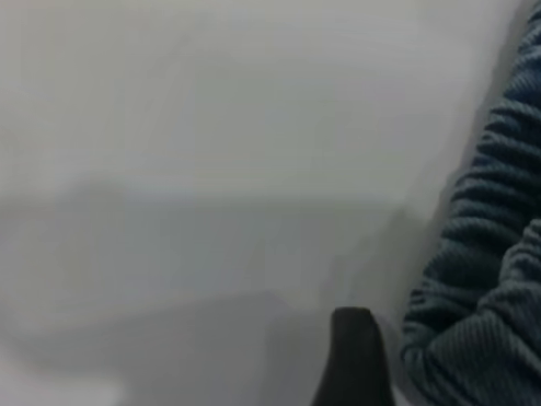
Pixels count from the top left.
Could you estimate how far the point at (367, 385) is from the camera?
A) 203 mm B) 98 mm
B) 98 mm
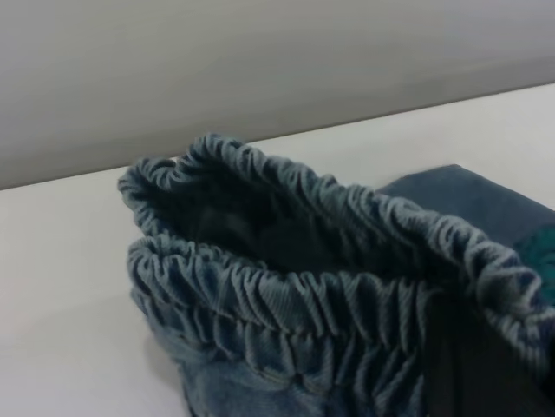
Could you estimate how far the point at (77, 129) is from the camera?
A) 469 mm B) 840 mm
A) 469 mm
